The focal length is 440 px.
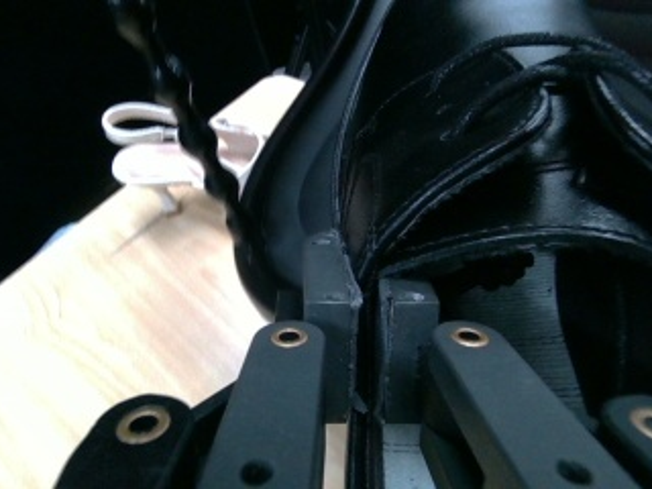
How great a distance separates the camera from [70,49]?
93.2 centimetres

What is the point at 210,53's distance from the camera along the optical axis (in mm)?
1248

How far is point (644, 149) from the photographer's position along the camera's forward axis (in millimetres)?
85

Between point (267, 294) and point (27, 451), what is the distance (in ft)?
0.755

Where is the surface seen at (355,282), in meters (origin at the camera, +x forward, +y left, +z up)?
(0.088, -0.006, -0.008)

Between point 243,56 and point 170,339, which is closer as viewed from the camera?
point 170,339

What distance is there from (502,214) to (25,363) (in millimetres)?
391

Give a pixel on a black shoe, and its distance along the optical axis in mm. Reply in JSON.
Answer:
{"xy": [538, 153], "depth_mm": 92}

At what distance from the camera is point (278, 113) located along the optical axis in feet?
1.596

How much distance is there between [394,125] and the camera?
0.125 m

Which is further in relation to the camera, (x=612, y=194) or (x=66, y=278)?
(x=66, y=278)

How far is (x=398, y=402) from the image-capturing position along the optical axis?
8.3cm

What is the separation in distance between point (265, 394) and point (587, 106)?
0.085 m

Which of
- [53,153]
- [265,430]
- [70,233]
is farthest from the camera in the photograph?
[53,153]

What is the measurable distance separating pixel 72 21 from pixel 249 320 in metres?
0.921

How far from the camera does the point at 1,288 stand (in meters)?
0.403

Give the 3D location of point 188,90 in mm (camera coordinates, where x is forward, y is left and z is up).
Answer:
(166, 52, 58)

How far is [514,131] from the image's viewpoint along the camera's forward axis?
8.8cm
